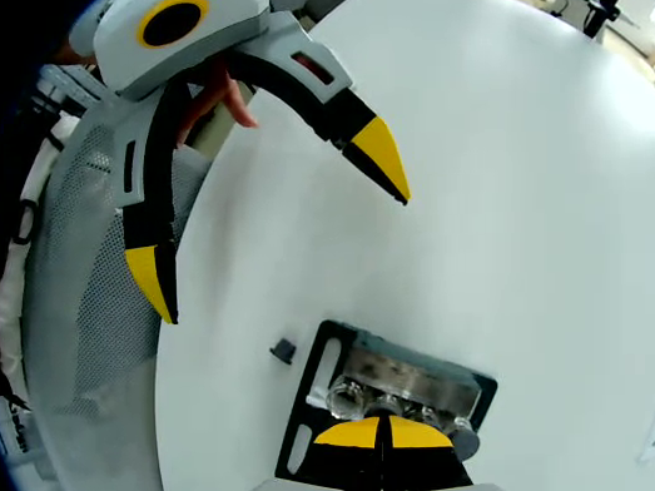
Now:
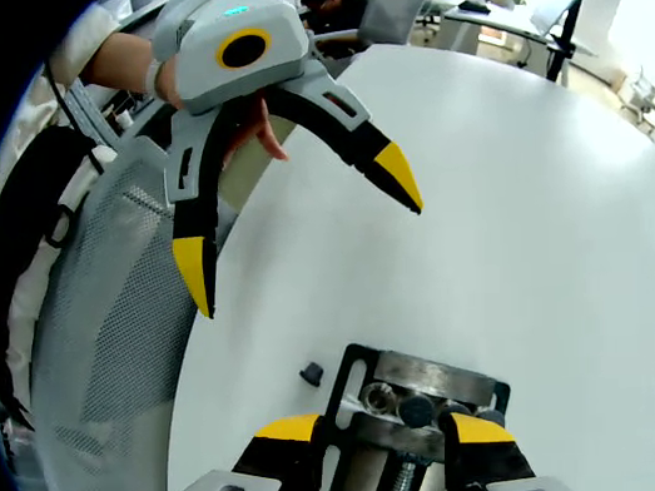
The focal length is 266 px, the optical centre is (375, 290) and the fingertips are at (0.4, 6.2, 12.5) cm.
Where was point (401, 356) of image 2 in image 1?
[376, 352]
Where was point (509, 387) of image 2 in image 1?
[496, 384]
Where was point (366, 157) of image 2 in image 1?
[343, 135]
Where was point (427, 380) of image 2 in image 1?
[402, 382]
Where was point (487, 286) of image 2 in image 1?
[489, 267]
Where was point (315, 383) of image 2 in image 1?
[287, 361]
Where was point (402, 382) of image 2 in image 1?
[374, 383]
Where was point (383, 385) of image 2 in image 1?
[352, 385]
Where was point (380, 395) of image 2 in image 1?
[347, 395]
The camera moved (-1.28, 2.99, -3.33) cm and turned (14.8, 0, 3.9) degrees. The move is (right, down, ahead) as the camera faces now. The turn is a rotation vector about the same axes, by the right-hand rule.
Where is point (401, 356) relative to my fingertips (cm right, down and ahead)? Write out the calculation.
Same point in image 1: (376, 352)
Lens distortion: small
Without the rotation = (376, 352) rotated by (-14.8, 0, -3.9) degrees = (383, 431)
Disparity in y = 431 - 356 = 75 px
Pixels from centre = 431 - 290 = 141 px
Depth = (focal length · move down - pixels from centre · move ahead) / disparity = (266 · 2.99 - 141 · (-3.33)) / 75 = (795.34 - (-469.53)) / 75 = 1264.87 / 75 = 16.9 cm
Right of the camera = (x - centre x) · depth / focal length = (401 - 375) · 16.9 / 266 = 1.7 cm
Down from the camera = (y - centre y) · depth / focal length = (356 - 290) · 16.9 / 266 = 4.2 cm
Offset = (right, down, depth) - fingertips = (1.7, 4.2, 16.9) - (0.4, 6.2, 12.5) = (1.3, -2.0, 4.4) cm
Between the fingers? no
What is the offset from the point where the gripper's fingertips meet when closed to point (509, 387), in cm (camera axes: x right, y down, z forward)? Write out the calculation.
Same point in image 1: (496, 384)
Lens distortion: large, but it has little effect on this depth
Without the rotation = (496, 384) rotated by (-14.8, 0, -3.9) degrees = (522, 461)
Disparity in y = 461 - 387 = 74 px
Pixels from centre = 461 - 290 = 171 px
Depth = (focal length · move down - pixels from centre · move ahead) / disparity = (266 · 2.99 - 171 · (-3.33)) / 74 = (795.34 - (-569.43)) / 74 = 1364.77 / 74 = 18.4 cm
Right of the camera ≈ 10.6 cm
Down from the camera ≈ 7.7 cm
Offset = (right, down, depth) - fingertips = (10.6, 7.7, 18.4) - (0.4, 6.2, 12.5) = (10.2, 1.5, 5.9) cm
Between the fingers? no
